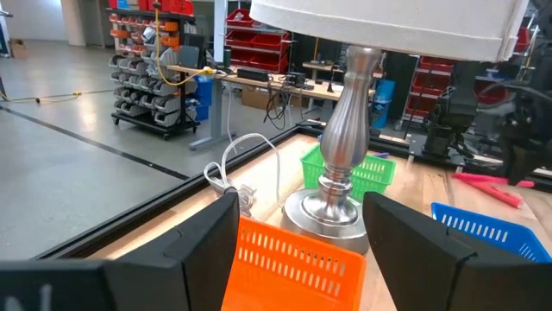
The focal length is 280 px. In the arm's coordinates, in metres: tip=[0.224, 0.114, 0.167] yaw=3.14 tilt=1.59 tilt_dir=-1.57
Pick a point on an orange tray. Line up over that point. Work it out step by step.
Orange tray: at (294, 273)
Spot straight below the gripper: below the image
Error right in the image: about 0.023 m
Error up in the image: about 0.143 m
Image right, in the arm's axes = (cos(yaw), sin(yaw)) = (cos(3.14), sin(3.14)) = (-1.000, 0.002)
Image up, in the arm's axes = (-sin(yaw), cos(yaw)) = (-0.002, -1.000)
Move = error right * image right + error up * image up = 0.023 * (-1.000, 0.002) + 0.143 * (-0.002, -1.000) = (-0.023, -0.143) m
New position = tip + move = (0.224, 0.114) + (-0.023, -0.143) = (0.201, -0.029) m
Length of the move = sqrt((-0.023)^2 + (-0.143)^2) = 0.145 m
Lined up already (within 0.02 m)? 0.145 >= 0.02, so no
